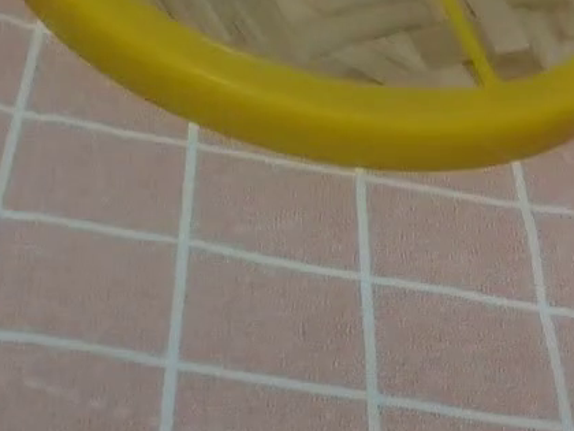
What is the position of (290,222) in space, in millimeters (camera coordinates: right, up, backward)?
(1, -2, -317)

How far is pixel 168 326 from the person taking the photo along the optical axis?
10.99 inches

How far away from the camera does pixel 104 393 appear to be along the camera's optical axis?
0.26 metres

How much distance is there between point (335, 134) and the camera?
1.095 feet

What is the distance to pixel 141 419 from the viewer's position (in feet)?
0.84

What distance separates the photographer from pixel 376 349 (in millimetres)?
292

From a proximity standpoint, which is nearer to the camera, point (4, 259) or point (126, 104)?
point (4, 259)

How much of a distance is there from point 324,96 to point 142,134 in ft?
0.16

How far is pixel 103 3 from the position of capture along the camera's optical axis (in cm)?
33.5

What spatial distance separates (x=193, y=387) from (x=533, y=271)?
0.351 feet

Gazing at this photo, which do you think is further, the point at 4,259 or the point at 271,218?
the point at 271,218

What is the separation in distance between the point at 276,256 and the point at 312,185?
0.03 meters

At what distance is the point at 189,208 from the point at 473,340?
0.253 ft

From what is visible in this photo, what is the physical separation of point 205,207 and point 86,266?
40mm

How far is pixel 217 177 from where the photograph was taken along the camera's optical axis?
1.055 feet

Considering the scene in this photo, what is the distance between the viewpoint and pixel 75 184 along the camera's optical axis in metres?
0.30

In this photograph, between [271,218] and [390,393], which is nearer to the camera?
[390,393]

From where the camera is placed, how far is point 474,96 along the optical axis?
352 mm

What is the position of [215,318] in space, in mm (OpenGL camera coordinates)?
(-17, -24, -285)

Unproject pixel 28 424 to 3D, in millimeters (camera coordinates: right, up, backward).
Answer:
(-53, -43, -247)
